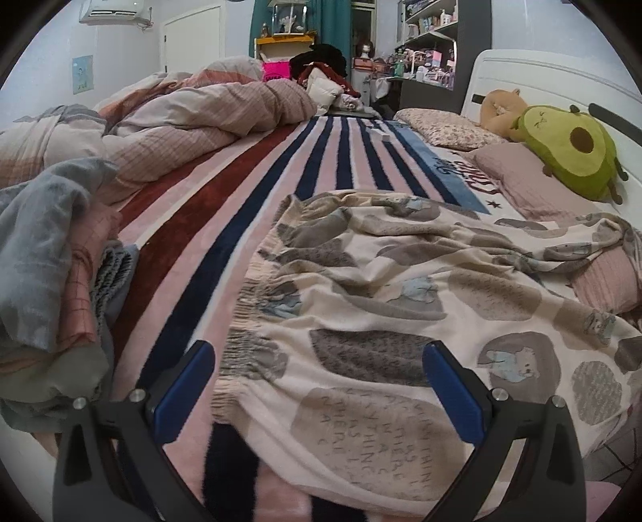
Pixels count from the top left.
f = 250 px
* **farther item, the striped blanket at (225, 225) vs the pants at (401, 305):** striped blanket
* **depth of the surface at (292, 471) (inches):** 3.7
* **range to the rumpled duvet at (193, 117) (inches):** 18.5
* **camera-to-surface at (360, 374) distance (inches):** 5.7
* **the surface at (356, 404)/the surface at (214, 174) farther from lens:** surface at (214, 174)
